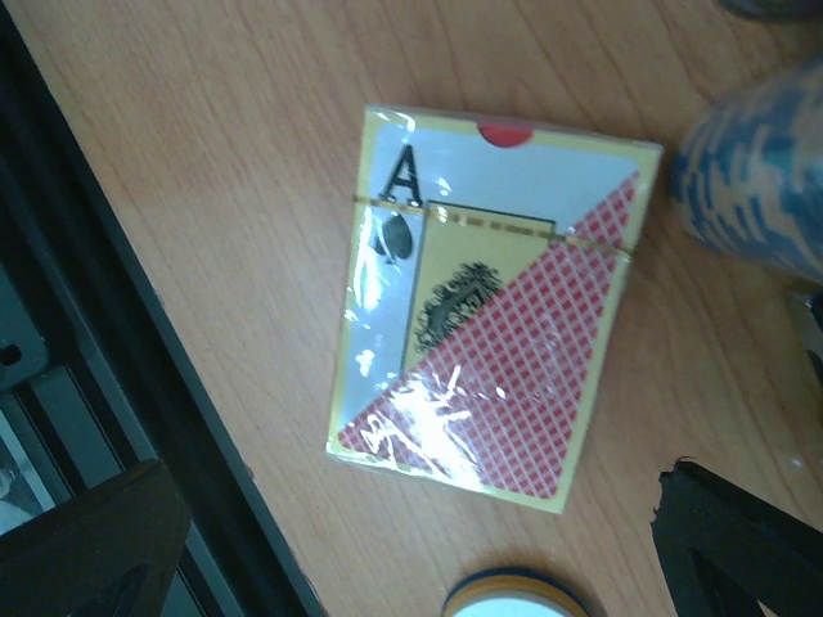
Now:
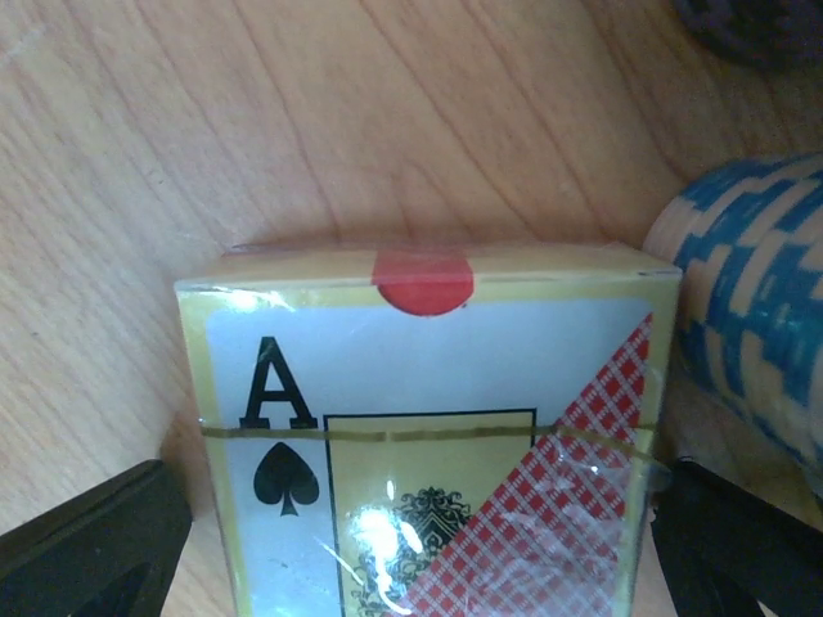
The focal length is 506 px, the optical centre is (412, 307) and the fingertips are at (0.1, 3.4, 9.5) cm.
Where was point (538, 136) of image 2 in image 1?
[606, 67]
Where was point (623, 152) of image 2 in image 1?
[665, 80]
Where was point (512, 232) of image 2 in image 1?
[581, 125]
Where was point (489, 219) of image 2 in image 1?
[567, 117]
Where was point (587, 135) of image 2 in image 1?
[640, 67]
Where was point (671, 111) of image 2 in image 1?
[701, 52]
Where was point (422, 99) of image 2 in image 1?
[532, 41]
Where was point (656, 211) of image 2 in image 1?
[687, 123]
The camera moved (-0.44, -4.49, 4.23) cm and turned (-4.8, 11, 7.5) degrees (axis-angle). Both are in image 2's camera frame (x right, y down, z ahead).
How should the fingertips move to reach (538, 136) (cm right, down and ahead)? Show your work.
Match in image 1: (606, 67)
Lens distortion: small
Without the rotation = (606, 67) rotated by (4.8, -11, -7.5) degrees = (472, 9)
Parallax in y = 9 - 136 = -127 px
Pixels from centre = 9 - 307 = -298 px
Depth = (focal length * move down - pixels from centre * move ahead) / parallax = (506 * (-4.49) - (-298) * 4.23) / (-127) = (-2271.94 - (-1260.54)) / (-127) = -1011.4 / (-127) = 8.0 cm
Right of the camera = (x - centre x) * depth / focal length = (538 - 412) * 8.0 / 506 = 2.0 cm
Down from the camera = (y - centre y) * depth / focal length = (136 - 307) * 8.0 / 506 = -2.7 cm
Offset = (right, down, depth) - fingertips = (2.0, -2.7, 8.0) - (0.1, 3.4, 9.5) = (1.9, -6.1, -1.5) cm
Between the fingers? no
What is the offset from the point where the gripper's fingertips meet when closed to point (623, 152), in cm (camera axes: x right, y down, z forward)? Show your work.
Match in image 1: (665, 80)
Lens distortion: small
Without the rotation = (665, 80) rotated by (4.8, -11, -7.5) degrees = (528, 20)
Parallax in y = 20 - 152 = -132 px
Pixels from centre = 20 - 307 = -287 px
Depth = (focal length * move down - pixels from centre * move ahead) / parallax = (506 * (-4.49) - (-287) * 4.23) / (-132) = (-2271.94 - (-1214.01)) / (-132) = -1057.93 / (-132) = 8.0 cm
Right of the camera = (x - centre x) * depth / focal length = (623 - 412) * 8.0 / 506 = 3.3 cm
Down from the camera = (y - centre y) * depth / focal length = (152 - 307) * 8.0 / 506 = -2.5 cm
Offset = (right, down, depth) - fingertips = (3.3, -2.5, 8.0) - (0.1, 3.4, 9.5) = (3.2, -5.9, -1.5) cm
Between the fingers? no
